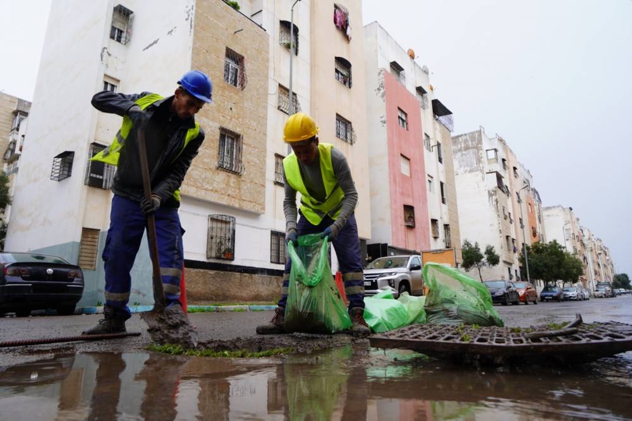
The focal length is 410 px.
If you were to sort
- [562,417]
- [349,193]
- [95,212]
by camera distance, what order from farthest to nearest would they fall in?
[95,212], [349,193], [562,417]

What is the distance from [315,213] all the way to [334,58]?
1662 cm

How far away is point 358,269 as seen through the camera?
12.3ft

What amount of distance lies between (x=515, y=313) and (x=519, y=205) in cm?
4082

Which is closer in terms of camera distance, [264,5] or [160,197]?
[160,197]

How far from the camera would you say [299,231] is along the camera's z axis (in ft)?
12.9

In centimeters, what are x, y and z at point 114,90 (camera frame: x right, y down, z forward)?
(-663, -395, 1349)

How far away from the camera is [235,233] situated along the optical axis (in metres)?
13.2

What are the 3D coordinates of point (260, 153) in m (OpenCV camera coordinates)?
(-1.93, -1.98, 14.20)

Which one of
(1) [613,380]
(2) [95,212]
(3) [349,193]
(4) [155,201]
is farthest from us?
(2) [95,212]

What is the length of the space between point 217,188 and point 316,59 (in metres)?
8.32

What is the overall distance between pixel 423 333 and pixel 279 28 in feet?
53.5

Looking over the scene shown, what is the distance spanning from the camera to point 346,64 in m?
19.9

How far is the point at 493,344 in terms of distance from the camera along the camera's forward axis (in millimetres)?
1845

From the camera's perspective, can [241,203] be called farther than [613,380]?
Yes

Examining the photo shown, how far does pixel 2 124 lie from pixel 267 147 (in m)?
21.1

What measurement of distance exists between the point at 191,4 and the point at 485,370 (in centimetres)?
1393

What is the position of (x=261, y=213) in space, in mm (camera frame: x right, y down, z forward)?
(-1848, 96, 13891)

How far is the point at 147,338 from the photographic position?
3.19 meters

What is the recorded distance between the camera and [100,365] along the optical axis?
1968 mm

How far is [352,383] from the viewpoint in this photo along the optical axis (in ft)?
5.18

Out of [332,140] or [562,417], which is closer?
[562,417]

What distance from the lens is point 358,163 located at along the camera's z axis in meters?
19.2
